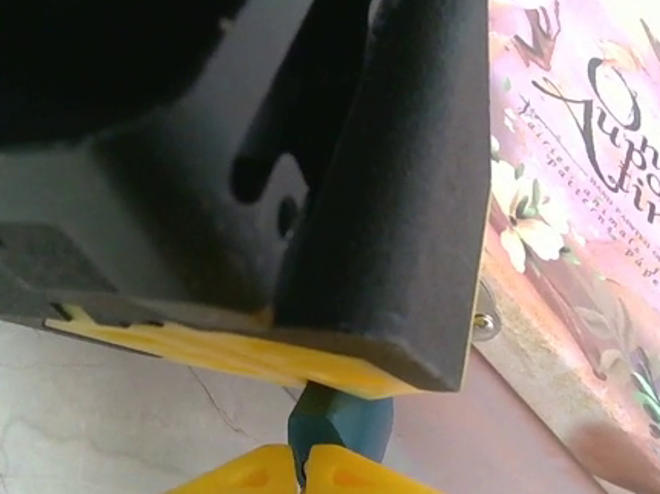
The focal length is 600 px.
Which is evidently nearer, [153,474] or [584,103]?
[153,474]

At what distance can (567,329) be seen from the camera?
0.121 meters

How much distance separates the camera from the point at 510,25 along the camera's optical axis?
15.7 centimetres

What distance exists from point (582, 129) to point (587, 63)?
0.032m

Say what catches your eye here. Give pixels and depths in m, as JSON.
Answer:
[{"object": "pink tin", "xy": [608, 190], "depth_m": 0.157}]

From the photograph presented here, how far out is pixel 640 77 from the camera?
0.671 ft

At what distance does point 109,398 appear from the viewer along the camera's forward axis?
143 millimetres

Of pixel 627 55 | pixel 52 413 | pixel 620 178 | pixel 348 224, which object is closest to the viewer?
pixel 348 224

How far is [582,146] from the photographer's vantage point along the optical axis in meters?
0.157

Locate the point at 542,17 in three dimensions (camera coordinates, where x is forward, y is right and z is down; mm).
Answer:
(173, 59, -64)

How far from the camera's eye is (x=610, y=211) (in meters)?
0.152

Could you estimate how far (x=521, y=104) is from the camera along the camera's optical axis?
145mm

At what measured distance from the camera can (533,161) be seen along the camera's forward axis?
0.138m

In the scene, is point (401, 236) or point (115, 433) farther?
point (115, 433)

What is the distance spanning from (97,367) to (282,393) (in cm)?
5.5

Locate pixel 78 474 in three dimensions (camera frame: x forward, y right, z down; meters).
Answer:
(0.133, -0.057, 0.052)

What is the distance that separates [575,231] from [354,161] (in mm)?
97

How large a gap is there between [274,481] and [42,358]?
84 millimetres
